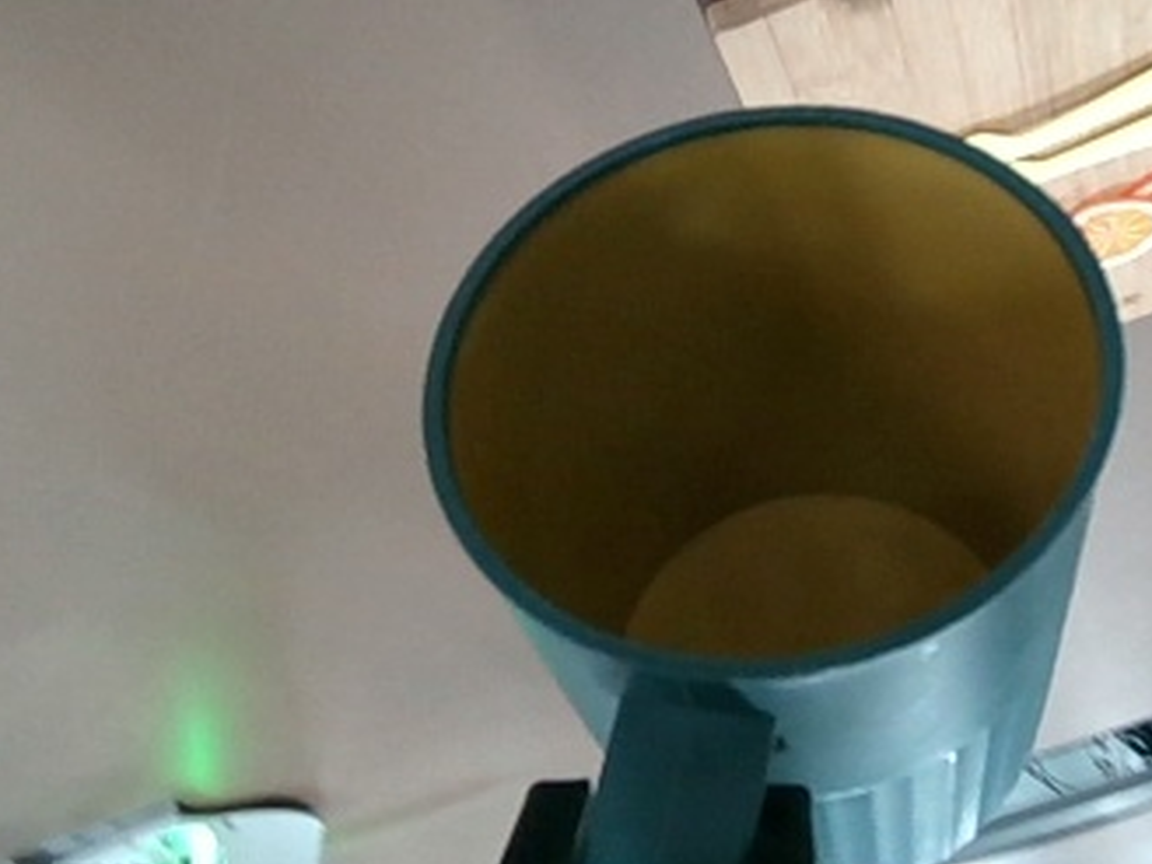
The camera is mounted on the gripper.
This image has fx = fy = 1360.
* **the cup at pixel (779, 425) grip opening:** 8.5 centimetres.
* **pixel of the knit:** Not found.
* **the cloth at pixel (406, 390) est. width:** No cloth visible.
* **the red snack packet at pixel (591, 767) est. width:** Red snack packet not found.
